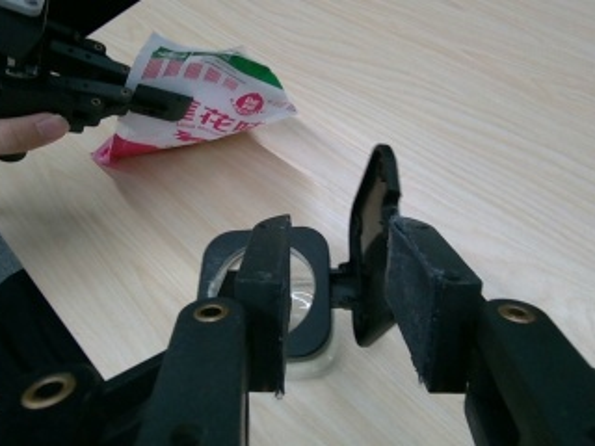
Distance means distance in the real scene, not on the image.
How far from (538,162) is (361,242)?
215mm

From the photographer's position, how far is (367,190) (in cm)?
18.4

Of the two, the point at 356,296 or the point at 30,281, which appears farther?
the point at 30,281

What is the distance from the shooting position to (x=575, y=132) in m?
0.330

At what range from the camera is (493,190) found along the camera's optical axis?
0.317m

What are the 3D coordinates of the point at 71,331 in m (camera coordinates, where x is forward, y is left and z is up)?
(0.316, 0.175, -0.085)

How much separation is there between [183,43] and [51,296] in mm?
303

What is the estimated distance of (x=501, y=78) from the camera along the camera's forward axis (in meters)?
0.370

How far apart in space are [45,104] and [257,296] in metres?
0.233

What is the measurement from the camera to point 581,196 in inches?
11.94

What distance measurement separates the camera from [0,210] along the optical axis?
38.4cm

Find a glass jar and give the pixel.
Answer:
(307, 279)

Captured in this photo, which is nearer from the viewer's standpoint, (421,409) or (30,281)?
(421,409)

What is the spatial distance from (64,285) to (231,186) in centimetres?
16.0

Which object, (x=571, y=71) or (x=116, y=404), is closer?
(x=116, y=404)

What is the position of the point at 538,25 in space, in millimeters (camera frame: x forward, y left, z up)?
(395, -241, 198)

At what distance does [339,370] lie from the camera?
0.894 feet

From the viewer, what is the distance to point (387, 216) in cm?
15.1
